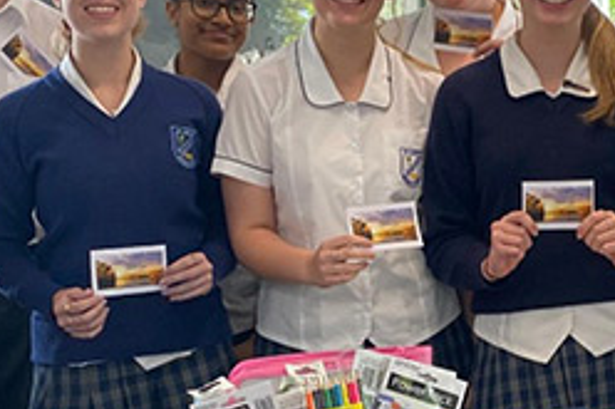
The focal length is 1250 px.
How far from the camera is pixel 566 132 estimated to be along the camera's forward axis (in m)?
2.49

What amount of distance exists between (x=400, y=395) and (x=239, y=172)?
1.14 metres

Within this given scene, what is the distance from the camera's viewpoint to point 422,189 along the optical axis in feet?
8.57

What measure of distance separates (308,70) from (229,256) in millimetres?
431

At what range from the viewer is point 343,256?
2.45 meters

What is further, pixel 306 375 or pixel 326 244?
pixel 326 244

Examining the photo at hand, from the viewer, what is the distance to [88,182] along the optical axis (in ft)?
8.63

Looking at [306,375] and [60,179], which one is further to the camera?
[60,179]

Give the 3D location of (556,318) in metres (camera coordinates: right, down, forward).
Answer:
(0.50, 0.23, 2.46)

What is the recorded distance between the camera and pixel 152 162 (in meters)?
2.67

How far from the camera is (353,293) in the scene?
2614 millimetres

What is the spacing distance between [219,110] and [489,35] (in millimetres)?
651

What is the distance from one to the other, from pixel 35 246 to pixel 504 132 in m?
1.02

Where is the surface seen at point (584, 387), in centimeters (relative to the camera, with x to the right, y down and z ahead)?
(55, 37, 245)

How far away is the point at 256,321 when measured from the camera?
281 centimetres

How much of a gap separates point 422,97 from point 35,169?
82cm

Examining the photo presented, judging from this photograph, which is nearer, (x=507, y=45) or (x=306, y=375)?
(x=306, y=375)

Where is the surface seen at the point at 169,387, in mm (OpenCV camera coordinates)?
(-283, 382, 2651)

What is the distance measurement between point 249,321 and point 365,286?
0.53 metres

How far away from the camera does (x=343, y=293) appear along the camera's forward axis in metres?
2.61

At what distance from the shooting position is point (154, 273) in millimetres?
2586
